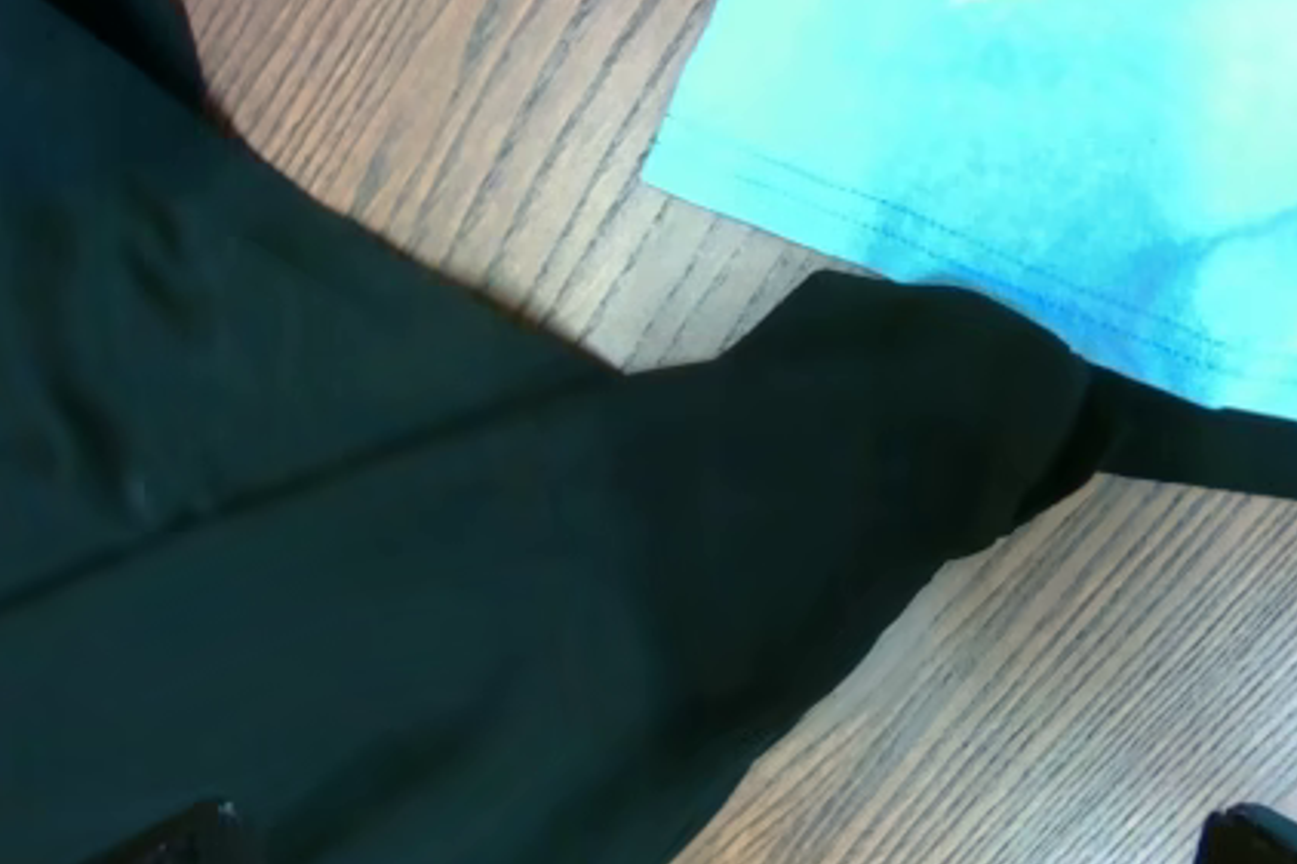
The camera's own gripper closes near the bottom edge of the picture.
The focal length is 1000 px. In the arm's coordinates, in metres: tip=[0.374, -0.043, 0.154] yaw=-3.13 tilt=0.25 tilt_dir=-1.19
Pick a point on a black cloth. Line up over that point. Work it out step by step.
Black cloth: at (225, 527)
Going straight down, the gripper lands at: (787, 511)
Error right in the image ≈ -0.151 m
Error up in the image ≈ -0.009 m
Image right, in the arm's axes = (cos(yaw), sin(yaw)) = (cos(-3.13), sin(-3.13)) = (-1.000, -0.012)
Image up, in the arm's axes = (-sin(yaw), cos(yaw)) = (0.012, -1.000)
Move = error right · image right + error up · image up = -0.151 · (-1.000, -0.012) + (-0.009) · (0.012, -1.000) = (0.151, 0.011) m
New position = tip + move = (0.374, -0.043) + (0.151, 0.011) = (0.525, -0.032) m
Length of the move = √(0.151² + 0.011²) = 0.151 m
Lined up before the move (within 0.02 m)? 0.151 ≥ 0.02, so no
